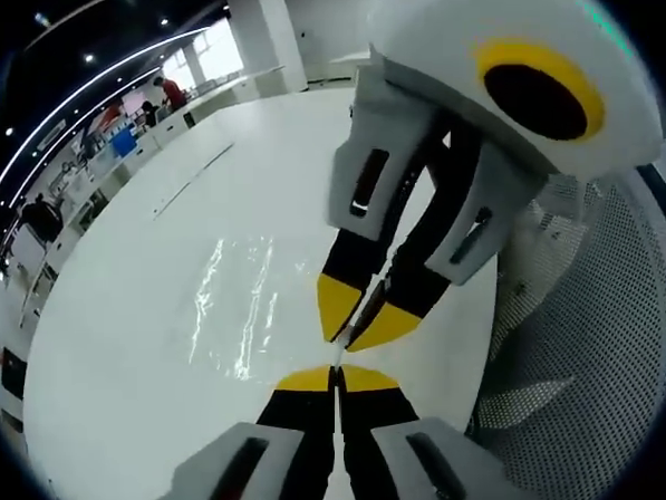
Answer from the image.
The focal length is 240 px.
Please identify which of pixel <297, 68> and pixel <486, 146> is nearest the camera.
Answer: Pixel <486, 146>
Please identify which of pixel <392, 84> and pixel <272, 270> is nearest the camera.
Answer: Pixel <392, 84>
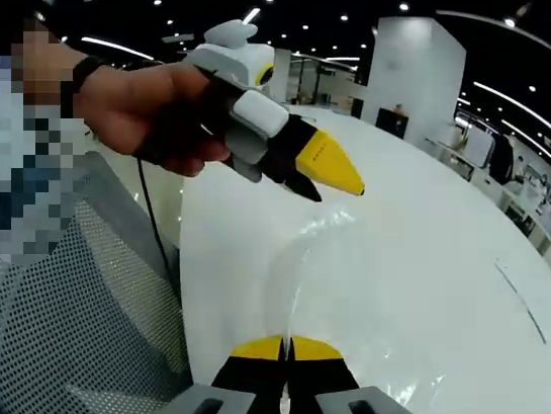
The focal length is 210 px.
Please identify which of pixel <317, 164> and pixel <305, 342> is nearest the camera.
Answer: Pixel <305, 342>
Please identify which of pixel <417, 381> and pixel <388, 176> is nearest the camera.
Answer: Pixel <417, 381>
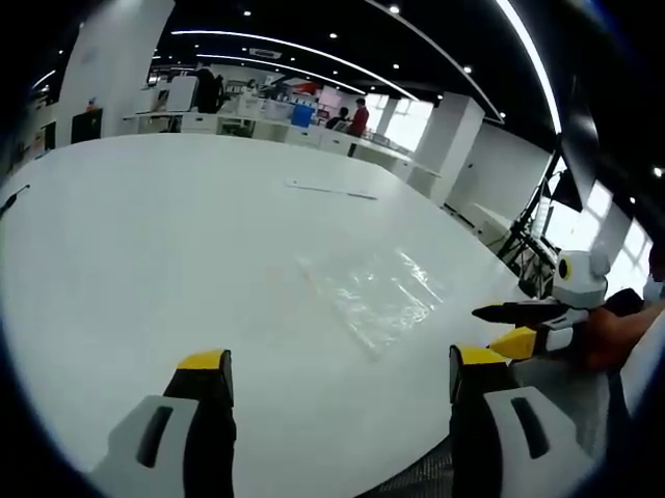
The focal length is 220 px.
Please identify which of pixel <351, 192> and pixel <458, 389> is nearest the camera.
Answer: Pixel <458, 389>
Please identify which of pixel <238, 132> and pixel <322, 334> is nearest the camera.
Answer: Pixel <322, 334>
